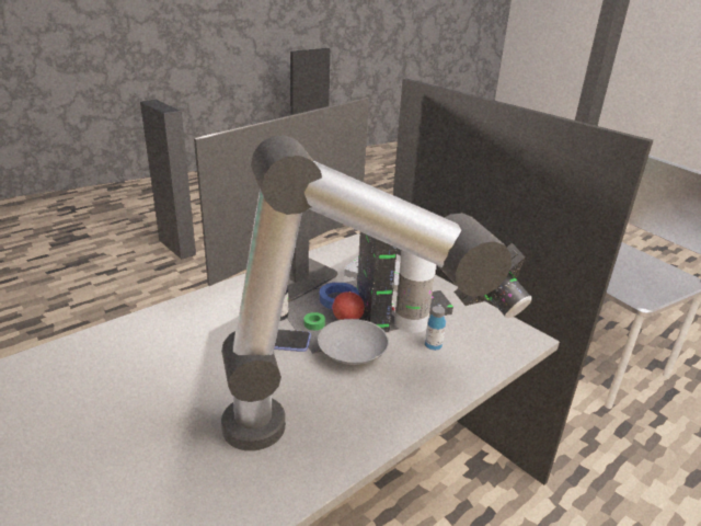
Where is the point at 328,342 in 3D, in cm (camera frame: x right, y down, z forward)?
(-5.5, 19.3, 137.0)

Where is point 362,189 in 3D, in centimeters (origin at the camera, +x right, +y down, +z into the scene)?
(1.8, -11.4, 87.2)

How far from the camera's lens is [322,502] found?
0.993 metres

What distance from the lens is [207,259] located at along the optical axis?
1.360 metres

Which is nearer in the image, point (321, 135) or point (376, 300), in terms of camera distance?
point (376, 300)

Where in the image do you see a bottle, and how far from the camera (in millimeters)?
(413,293), 1386 millimeters

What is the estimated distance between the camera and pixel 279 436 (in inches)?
43.63

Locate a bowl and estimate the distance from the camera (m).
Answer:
[353,341], 1.395 m

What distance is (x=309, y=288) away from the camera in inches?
62.61

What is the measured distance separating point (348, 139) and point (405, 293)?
506 millimetres

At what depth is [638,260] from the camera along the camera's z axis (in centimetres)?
229.0

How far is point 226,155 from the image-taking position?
129.4 cm

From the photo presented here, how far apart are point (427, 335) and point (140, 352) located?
688mm

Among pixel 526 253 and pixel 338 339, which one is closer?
pixel 338 339

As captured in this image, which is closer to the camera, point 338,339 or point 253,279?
point 253,279

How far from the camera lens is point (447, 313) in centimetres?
152.1

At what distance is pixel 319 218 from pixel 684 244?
4.892 feet

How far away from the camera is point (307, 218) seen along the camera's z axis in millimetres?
1557

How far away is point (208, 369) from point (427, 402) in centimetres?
50.0
